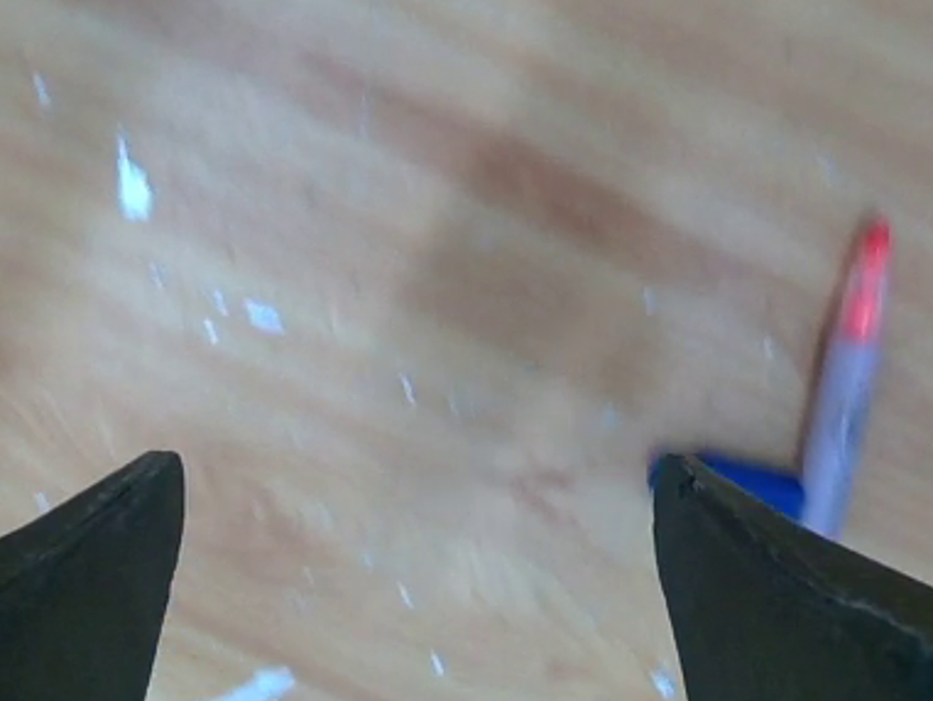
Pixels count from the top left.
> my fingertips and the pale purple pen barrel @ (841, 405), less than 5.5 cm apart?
No.
